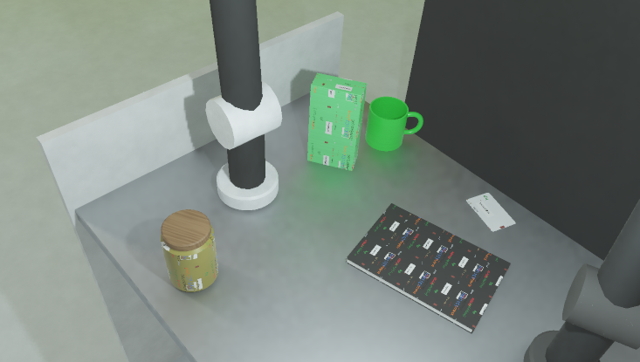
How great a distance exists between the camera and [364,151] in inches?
46.24

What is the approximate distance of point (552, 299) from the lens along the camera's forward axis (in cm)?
93.8

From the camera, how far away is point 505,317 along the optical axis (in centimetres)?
90.8

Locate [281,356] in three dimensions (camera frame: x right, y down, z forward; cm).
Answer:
(-5.7, 26.2, 84.0)

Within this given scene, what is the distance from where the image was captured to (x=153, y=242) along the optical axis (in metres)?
0.979

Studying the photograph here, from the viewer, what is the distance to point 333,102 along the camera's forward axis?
40.41 inches

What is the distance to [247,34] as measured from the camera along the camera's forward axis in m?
0.825

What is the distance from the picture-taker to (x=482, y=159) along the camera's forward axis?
155.6 cm

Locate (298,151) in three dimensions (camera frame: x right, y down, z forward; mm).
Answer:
(-45, -61, 1164)

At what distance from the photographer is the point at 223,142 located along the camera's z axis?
0.951m

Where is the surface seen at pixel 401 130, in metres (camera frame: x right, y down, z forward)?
(0.165, -0.103, 1.152)

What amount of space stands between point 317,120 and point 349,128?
0.206 ft

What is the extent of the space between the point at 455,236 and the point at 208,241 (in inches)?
17.24

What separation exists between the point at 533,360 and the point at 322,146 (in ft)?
1.746

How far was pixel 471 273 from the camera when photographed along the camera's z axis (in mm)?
952

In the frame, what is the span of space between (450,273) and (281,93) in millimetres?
545
